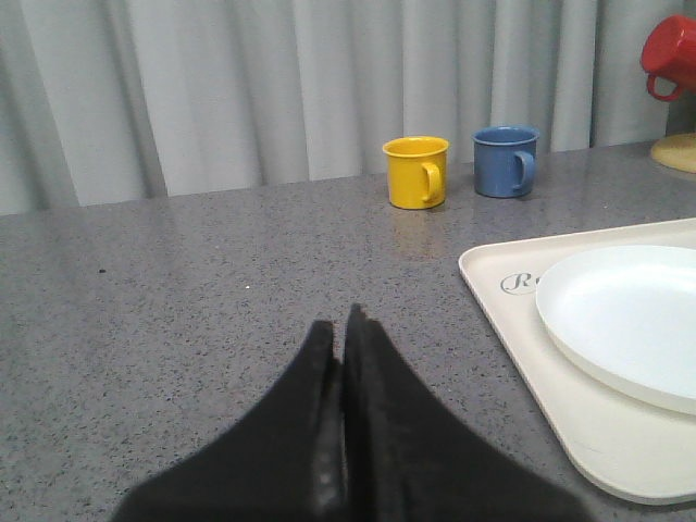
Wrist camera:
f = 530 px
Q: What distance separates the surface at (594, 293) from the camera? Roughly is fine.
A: approx. 16 in
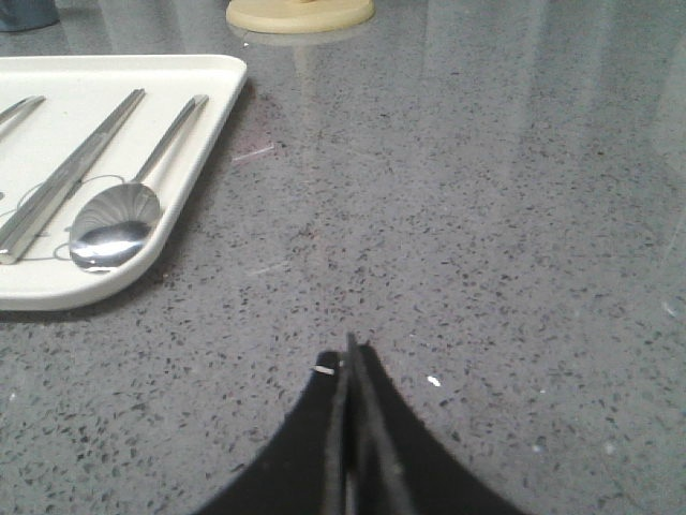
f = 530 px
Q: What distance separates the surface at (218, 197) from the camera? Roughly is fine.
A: approx. 10 in
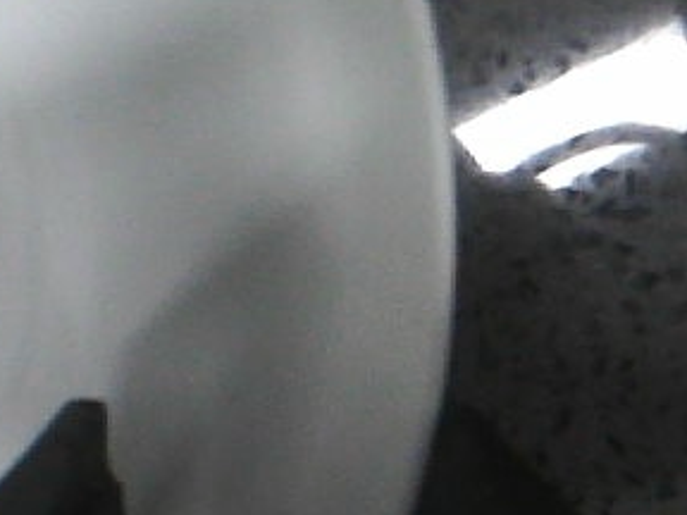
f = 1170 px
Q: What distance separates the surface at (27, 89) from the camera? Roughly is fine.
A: approx. 4 in
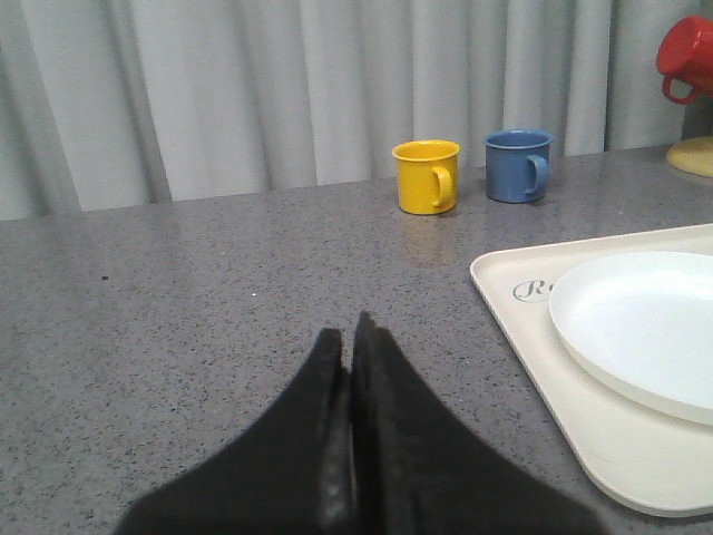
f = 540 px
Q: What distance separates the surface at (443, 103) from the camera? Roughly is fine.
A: approx. 28 in
